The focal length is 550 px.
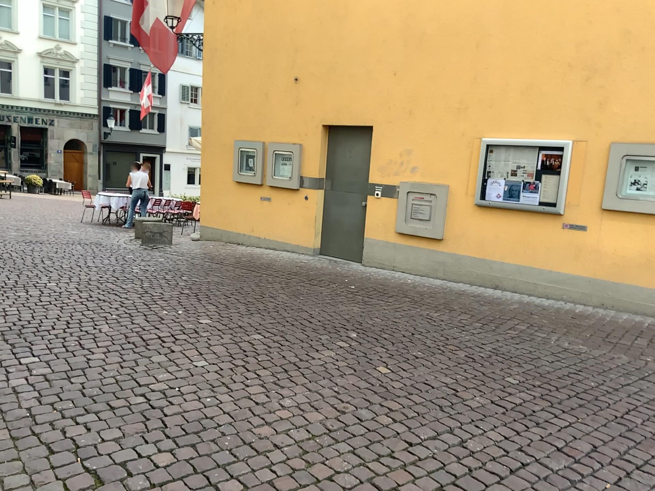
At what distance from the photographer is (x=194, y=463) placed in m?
2.46

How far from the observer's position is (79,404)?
2.94 metres

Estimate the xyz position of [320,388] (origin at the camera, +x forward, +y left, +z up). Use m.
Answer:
(3.43, 0.01, -0.90)

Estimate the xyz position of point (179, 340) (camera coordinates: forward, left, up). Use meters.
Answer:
(4.12, 1.08, -0.71)

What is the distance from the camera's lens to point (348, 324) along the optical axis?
4945 mm

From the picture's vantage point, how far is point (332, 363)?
3912 mm

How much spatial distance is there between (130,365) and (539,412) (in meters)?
2.58

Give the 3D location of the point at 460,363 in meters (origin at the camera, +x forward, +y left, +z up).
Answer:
(4.12, -1.05, -0.89)

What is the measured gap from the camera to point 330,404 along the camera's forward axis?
3.21 m

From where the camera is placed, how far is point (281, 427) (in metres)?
2.88

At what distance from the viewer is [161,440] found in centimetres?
263

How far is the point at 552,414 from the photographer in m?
3.27

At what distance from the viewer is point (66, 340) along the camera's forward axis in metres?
3.94

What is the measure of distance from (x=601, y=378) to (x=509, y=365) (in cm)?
64

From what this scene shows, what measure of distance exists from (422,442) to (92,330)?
272cm
